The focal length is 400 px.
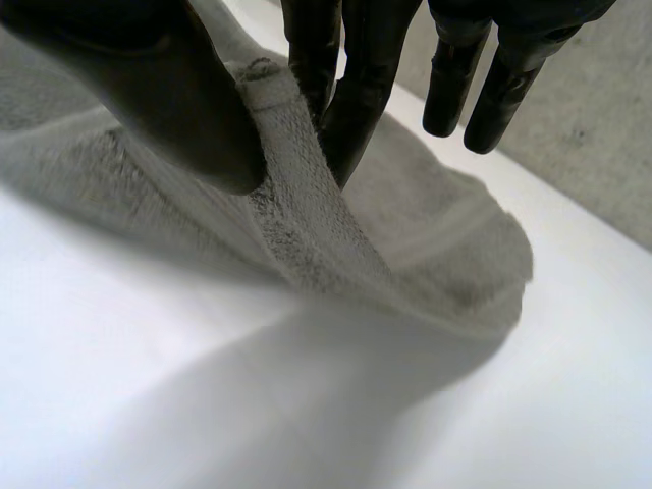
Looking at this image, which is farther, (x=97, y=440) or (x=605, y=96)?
(x=605, y=96)

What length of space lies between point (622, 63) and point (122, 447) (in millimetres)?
634

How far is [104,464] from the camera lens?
0.491 feet

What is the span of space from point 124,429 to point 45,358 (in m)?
0.05

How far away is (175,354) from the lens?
0.19 m

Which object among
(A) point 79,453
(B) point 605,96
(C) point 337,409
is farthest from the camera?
(B) point 605,96

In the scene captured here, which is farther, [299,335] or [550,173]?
[550,173]

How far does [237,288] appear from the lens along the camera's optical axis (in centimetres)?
22.5

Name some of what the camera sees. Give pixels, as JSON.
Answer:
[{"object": "towel", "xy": [307, 204]}]

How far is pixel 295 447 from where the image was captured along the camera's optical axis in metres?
0.17

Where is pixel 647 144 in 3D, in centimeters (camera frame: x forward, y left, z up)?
(49.2, -40.2, 12.0)

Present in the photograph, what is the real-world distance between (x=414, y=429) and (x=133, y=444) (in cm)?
12.8

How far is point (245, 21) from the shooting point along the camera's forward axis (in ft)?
2.20

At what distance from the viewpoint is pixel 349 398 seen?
0.655 ft

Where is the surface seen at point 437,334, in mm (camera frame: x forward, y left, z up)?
(253, -73, -59)

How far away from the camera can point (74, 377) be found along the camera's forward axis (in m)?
0.17

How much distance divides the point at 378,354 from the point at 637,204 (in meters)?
0.49

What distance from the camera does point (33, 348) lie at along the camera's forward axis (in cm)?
17.1
